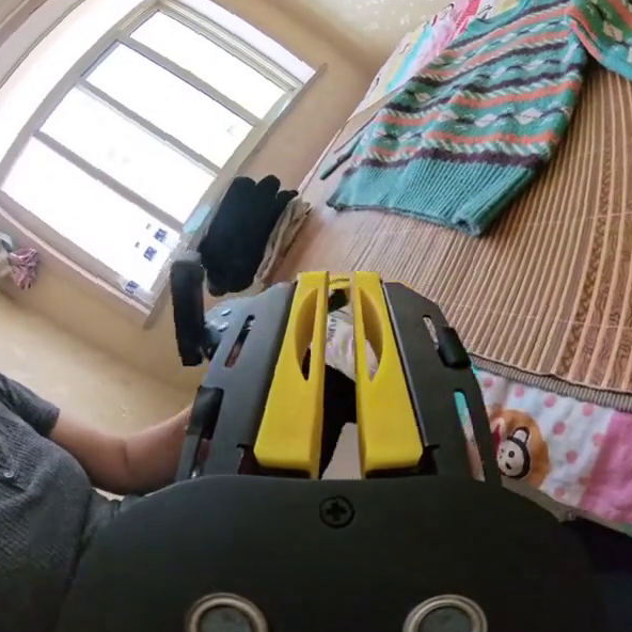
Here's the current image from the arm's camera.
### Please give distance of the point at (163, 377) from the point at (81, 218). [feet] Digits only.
3.6

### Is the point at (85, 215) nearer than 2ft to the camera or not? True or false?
False.

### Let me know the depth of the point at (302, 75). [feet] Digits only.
5.1

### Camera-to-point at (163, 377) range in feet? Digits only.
5.7

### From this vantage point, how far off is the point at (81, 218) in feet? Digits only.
4.8

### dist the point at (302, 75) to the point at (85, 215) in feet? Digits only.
5.3

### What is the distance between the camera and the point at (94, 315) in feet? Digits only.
5.0

